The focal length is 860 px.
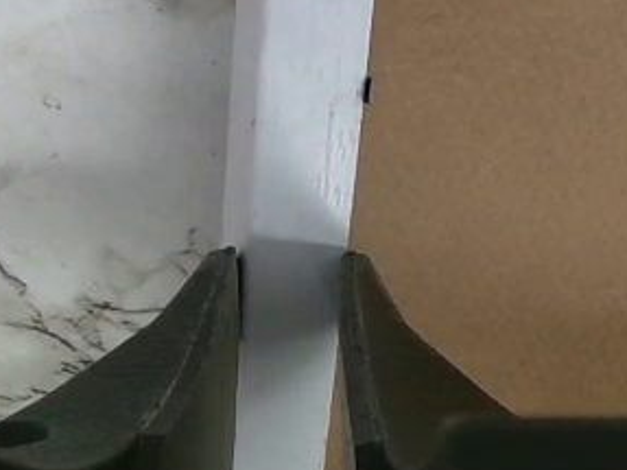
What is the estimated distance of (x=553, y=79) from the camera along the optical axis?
0.155 meters

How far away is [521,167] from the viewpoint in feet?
0.522

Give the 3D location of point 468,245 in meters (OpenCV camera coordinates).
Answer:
(0.029, 0.002, 0.162)

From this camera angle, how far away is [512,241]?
0.539 feet

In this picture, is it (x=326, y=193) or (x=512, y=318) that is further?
(x=512, y=318)

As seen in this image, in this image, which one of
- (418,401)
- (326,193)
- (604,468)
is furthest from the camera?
(326,193)

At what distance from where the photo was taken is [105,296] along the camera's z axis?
0.185 meters

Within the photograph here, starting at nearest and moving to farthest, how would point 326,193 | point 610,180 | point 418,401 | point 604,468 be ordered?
point 604,468 < point 418,401 < point 326,193 < point 610,180

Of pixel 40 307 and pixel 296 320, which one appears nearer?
pixel 296 320

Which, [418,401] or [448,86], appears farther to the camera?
[448,86]

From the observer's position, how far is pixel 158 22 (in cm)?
16.5

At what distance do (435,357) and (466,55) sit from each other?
6.9 cm

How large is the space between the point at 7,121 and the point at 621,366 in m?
0.135

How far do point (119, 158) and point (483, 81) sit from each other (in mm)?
74

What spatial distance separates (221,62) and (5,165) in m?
0.047

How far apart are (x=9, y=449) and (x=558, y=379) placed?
0.158 meters

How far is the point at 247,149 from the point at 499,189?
5.0cm

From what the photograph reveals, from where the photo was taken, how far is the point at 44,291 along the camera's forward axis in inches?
7.15

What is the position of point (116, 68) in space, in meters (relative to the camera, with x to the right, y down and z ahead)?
(-0.039, -0.033, 0.167)

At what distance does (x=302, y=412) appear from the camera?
0.270ft

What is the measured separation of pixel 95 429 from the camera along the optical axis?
0.254 ft

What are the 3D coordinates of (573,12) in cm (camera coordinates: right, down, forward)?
(4.7, -4.0, 15.1)

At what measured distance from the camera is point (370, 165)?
5.98 inches
